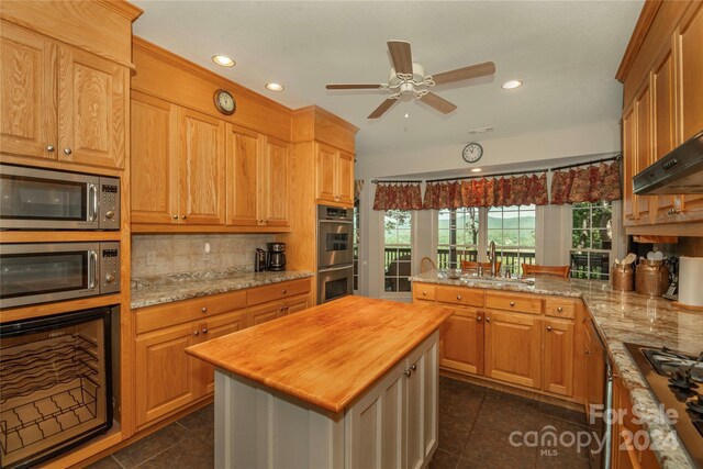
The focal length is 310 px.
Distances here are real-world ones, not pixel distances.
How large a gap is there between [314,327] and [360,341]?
297mm

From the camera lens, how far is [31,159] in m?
1.55

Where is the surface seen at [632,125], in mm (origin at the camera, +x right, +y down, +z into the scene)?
(1980, -767, 2152)

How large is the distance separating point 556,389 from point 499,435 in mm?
739

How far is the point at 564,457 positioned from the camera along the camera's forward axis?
1.92 meters

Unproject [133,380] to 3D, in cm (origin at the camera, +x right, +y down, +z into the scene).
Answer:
(-138, 92, 193)

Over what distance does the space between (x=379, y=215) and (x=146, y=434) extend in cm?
395

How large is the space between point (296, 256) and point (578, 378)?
9.11 feet

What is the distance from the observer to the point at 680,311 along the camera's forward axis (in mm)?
1819

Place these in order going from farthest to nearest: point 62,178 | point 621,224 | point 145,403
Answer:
point 621,224 → point 145,403 → point 62,178

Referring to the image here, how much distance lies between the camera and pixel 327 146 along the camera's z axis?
350cm

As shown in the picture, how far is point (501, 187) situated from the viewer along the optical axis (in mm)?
4203

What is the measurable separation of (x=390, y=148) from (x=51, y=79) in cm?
374

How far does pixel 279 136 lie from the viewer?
327 cm

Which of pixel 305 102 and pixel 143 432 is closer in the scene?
pixel 143 432

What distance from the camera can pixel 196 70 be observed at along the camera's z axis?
8.08 ft

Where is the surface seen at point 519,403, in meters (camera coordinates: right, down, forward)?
(1.38, 1.39, 2.51)

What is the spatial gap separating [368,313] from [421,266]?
325 centimetres

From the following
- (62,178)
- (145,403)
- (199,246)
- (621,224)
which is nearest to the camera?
(62,178)

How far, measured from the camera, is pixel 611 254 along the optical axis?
3.68 m

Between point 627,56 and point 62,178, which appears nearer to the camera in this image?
point 62,178

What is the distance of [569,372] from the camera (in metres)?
2.42
